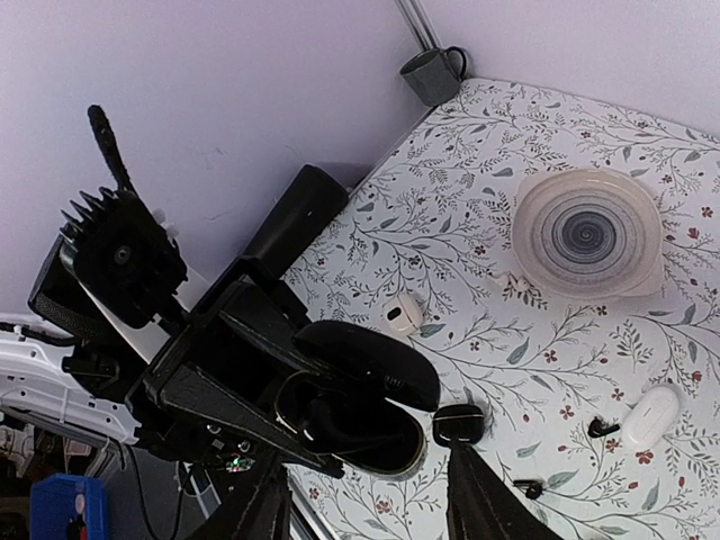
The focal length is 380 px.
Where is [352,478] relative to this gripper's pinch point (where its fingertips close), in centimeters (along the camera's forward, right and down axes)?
(30.0, -1.2, 18.8)

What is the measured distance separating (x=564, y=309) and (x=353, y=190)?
0.415 metres

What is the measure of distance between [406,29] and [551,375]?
0.651 m

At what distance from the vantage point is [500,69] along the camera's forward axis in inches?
24.05

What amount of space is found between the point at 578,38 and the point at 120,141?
68.3cm

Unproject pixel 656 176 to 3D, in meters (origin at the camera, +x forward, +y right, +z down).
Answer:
(0.386, 0.381, -0.119)

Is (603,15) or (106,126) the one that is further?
(603,15)

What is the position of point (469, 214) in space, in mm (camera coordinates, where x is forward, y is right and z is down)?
(508, 147, -73)

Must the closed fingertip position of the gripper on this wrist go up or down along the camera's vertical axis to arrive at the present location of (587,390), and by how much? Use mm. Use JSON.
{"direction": "down", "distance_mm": 69}

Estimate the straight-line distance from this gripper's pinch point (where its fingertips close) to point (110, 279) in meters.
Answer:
0.105

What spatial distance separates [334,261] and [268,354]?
426mm

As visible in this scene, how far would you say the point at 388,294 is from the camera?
0.507 meters

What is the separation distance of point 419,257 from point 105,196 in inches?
17.20

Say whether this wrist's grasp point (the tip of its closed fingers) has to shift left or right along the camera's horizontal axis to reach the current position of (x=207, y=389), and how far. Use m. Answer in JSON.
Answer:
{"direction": "left", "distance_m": 0.063}

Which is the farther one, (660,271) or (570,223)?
(570,223)

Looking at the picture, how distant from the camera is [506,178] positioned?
1.670 feet

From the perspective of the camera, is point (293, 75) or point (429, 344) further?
point (293, 75)

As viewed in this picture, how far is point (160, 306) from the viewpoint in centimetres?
13.7

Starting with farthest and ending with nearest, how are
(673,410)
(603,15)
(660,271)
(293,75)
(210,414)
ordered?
(293,75), (603,15), (660,271), (673,410), (210,414)

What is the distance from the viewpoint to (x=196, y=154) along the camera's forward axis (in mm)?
538

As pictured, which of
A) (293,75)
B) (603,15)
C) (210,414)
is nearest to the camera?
(210,414)

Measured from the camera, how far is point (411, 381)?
4.22 inches

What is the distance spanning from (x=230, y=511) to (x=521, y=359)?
0.372m

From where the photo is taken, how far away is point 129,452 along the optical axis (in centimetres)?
59.0

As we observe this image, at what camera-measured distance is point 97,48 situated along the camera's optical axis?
0.375 meters

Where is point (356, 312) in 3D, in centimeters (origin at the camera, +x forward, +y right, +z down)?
(51.9, -0.8, 6.0)

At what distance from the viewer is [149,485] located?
525 mm
